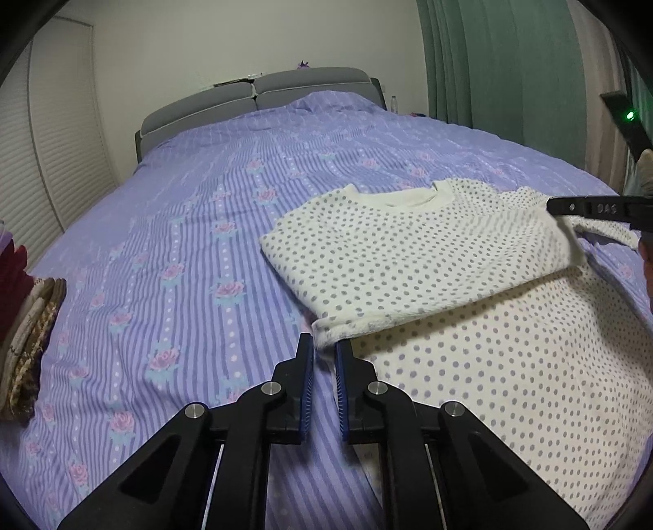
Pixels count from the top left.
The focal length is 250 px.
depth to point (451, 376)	10 cm.
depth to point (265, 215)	24 cm.
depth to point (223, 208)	25 cm.
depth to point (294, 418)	7 cm.
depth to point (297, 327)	14 cm.
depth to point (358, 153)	34 cm.
